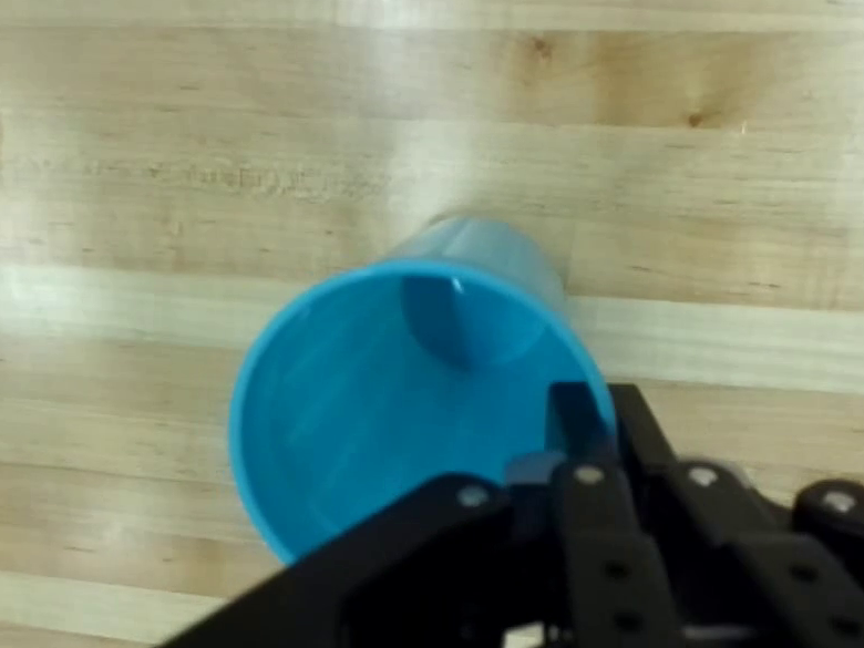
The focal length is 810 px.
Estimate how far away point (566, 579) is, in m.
0.094
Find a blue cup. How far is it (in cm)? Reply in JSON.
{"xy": [403, 364], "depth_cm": 25.0}
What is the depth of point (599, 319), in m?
0.261
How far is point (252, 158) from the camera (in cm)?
26.3
